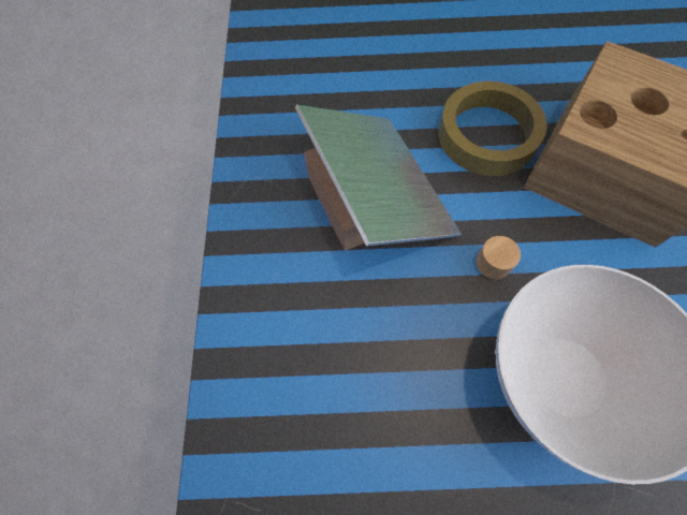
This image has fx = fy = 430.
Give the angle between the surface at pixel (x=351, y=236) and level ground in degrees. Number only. 90
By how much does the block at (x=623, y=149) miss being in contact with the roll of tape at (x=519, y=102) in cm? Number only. 0.5
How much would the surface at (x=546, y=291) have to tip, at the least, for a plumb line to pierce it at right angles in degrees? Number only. 62
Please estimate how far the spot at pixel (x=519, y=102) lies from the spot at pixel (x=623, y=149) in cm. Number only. 12.8
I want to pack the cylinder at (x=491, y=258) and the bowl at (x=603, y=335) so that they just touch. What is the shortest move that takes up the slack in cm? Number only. 3.2
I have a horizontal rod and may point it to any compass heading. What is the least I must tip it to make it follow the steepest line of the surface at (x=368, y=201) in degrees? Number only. 33
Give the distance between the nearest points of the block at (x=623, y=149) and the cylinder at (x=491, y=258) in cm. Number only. 7.3
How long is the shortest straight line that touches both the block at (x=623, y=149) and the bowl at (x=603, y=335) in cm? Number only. 8.0
